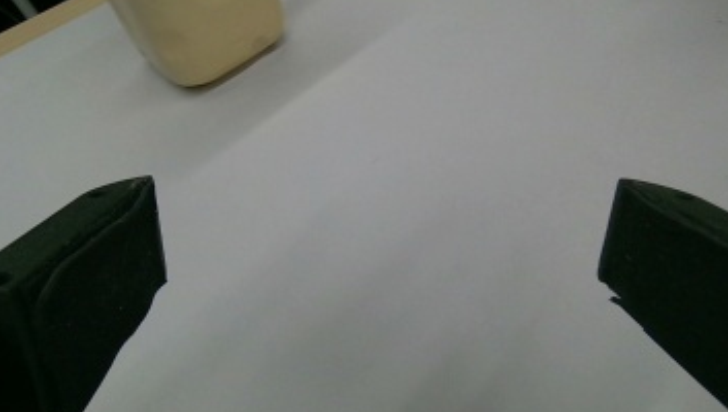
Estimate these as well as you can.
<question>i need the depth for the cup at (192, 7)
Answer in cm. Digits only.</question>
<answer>22.3</answer>
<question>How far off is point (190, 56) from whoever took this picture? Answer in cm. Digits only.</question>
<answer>24.1</answer>
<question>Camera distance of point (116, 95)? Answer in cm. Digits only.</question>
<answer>27.2</answer>
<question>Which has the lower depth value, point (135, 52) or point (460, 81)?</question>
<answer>point (460, 81)</answer>
